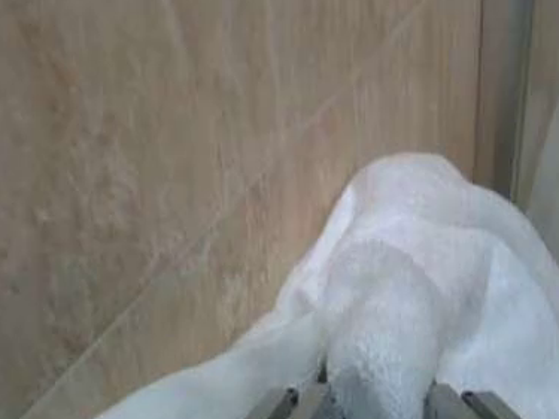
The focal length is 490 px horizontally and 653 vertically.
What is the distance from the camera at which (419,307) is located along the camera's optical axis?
0.17 metres

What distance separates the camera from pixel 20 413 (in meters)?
0.14

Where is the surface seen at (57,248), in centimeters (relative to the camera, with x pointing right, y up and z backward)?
(-5.9, -0.8, -14.1)

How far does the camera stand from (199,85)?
171mm

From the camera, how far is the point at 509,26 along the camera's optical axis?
17.09 inches

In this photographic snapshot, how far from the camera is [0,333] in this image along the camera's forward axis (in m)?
0.13

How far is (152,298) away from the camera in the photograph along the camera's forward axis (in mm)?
171

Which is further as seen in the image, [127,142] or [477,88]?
[477,88]

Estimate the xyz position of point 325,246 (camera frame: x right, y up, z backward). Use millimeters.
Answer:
(22, -13, -223)

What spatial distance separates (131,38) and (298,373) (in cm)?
10.2

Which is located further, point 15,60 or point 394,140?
point 394,140

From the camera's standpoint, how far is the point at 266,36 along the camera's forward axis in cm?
19.5

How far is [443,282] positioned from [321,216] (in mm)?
76

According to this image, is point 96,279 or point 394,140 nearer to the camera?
point 96,279

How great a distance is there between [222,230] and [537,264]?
16.1cm

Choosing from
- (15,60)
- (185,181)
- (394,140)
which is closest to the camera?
(15,60)

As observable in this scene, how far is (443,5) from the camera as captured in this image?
0.35 metres

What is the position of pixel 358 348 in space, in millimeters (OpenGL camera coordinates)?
(27, -35, -161)

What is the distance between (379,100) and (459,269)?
111 mm

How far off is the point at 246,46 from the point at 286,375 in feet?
0.30

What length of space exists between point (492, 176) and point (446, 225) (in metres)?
0.32

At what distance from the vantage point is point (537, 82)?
18.00 inches

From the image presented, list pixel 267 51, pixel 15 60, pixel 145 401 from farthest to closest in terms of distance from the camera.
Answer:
pixel 267 51 > pixel 145 401 > pixel 15 60
